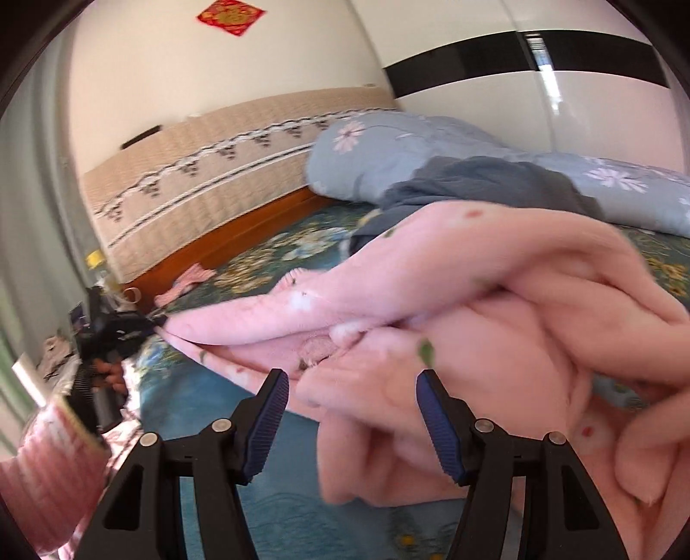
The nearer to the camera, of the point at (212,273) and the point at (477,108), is the point at (212,273).
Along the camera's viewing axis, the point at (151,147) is 62.2 cm out.
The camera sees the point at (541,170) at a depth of 23.9 cm.
